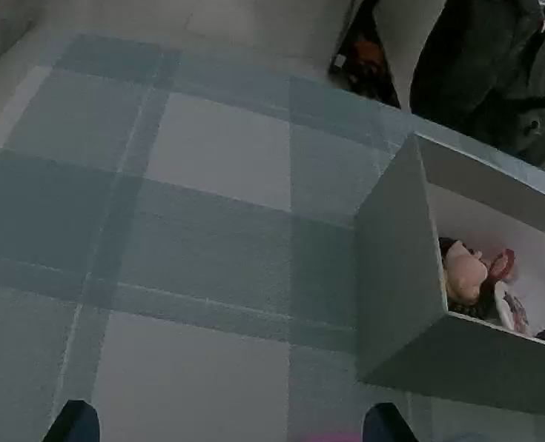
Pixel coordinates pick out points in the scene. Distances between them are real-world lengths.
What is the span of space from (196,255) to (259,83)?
0.484 feet

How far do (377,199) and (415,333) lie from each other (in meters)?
0.084

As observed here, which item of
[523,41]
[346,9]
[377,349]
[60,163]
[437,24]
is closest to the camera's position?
[377,349]

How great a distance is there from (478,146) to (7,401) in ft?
1.186

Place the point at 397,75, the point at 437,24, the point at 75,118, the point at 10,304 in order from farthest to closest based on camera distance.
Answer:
1. the point at 397,75
2. the point at 437,24
3. the point at 75,118
4. the point at 10,304

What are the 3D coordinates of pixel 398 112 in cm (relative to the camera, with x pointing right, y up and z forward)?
(9.6, 8.5, 33.3)

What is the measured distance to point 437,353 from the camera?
0.518 feet

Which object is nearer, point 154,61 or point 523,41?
point 154,61

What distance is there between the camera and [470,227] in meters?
0.240

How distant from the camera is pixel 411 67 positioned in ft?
3.320

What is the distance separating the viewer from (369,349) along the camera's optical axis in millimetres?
182

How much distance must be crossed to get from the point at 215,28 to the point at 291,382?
1159 millimetres

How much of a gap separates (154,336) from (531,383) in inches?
6.51

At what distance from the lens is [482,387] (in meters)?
0.178

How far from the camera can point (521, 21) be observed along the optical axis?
0.435 m

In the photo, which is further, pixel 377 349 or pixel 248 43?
pixel 248 43

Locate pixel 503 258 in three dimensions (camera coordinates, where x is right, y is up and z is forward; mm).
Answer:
(135, -17, 243)

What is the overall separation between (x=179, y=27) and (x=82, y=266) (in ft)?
3.585

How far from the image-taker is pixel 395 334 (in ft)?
0.541

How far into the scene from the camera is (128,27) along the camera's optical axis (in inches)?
41.44

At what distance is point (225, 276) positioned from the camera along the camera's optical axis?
193 mm

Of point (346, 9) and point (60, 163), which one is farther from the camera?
point (346, 9)

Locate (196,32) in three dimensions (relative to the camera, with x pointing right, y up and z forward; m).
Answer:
(-0.184, 0.499, 1.116)
